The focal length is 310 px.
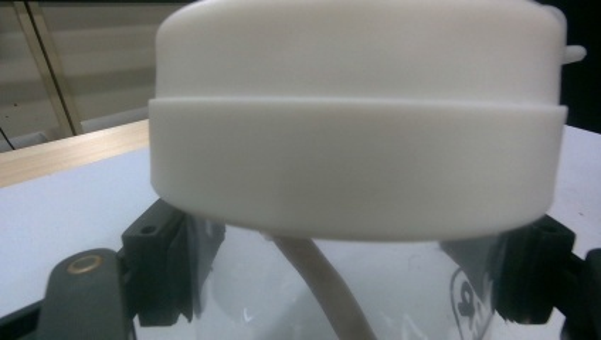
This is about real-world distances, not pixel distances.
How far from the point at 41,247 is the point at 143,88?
1360 mm

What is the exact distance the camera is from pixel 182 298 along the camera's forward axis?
0.073m

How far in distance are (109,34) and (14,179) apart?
1.163 metres

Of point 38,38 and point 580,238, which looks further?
point 38,38

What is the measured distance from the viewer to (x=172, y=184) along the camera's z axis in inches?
2.48

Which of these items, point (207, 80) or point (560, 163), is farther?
point (560, 163)

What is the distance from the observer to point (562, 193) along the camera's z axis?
10.19 inches

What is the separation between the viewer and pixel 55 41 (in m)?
1.060

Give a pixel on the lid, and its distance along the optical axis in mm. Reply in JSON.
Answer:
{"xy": [355, 142], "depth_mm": 47}

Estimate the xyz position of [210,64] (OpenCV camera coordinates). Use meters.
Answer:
(-0.017, -0.020, 0.056)

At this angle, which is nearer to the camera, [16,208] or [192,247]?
[192,247]

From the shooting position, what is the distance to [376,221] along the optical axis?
0.048 m

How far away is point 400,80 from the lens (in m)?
0.047

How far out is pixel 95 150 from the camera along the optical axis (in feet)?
0.986

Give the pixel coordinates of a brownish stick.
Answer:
(319, 282)

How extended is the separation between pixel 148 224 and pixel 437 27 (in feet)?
0.228

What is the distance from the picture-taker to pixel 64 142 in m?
0.308

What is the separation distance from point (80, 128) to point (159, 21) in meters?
0.542

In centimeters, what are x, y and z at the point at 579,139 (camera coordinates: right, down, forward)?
(32.3, -3.6, 35.5)
